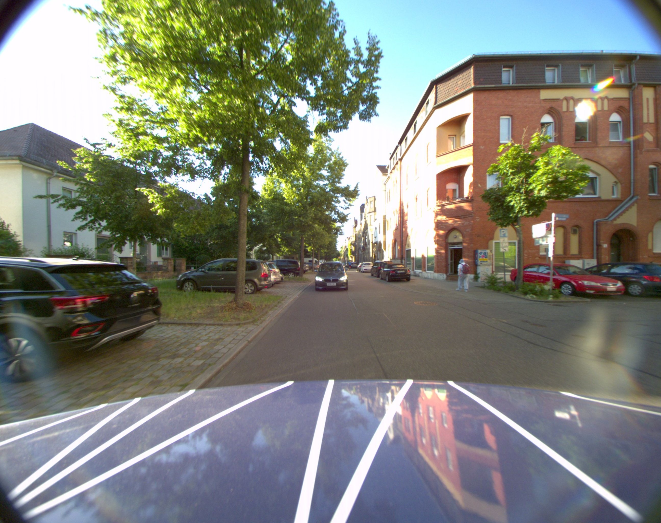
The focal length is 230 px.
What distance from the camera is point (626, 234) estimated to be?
15.7 meters

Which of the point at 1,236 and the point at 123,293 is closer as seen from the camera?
the point at 123,293

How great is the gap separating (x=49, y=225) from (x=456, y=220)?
25.1 metres

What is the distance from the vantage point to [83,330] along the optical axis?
3.07 m

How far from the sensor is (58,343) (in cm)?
288

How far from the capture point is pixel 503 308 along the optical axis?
28.6 ft

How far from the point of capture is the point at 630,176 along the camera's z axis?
612 inches

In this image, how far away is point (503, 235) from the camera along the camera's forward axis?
510 inches

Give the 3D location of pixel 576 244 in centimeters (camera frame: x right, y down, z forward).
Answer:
(1672, -135, 1584)

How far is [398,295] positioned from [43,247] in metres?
19.6

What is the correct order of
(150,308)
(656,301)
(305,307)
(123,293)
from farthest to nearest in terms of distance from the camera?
1. (656,301)
2. (305,307)
3. (150,308)
4. (123,293)

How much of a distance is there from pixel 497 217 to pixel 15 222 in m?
25.0

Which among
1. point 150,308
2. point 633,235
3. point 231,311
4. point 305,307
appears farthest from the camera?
point 633,235

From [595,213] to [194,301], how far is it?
80.2 ft

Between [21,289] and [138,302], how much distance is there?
121 cm

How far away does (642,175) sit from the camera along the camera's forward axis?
50.1ft

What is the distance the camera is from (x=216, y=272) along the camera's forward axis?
10.7 meters

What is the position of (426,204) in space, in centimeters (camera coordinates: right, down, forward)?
(801, -504, 1960)

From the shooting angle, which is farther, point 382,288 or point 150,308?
point 382,288

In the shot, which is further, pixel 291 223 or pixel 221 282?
pixel 291 223

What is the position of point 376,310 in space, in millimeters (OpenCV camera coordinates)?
(1486, 1559, 7784)

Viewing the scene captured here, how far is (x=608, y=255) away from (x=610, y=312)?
11.5 meters

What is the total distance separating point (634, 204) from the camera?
15321 mm
